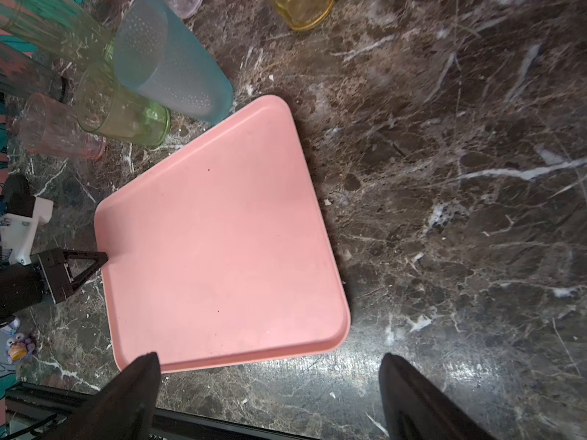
The sideways direction that takes the gripper toward the tray at (225, 290) is left.
Sideways direction for the frosted teal tumbler to reach alignment with the gripper, in image terms: right.
The answer for where the tray at (225, 290) is vertically in the image relative to the frosted teal tumbler is down.
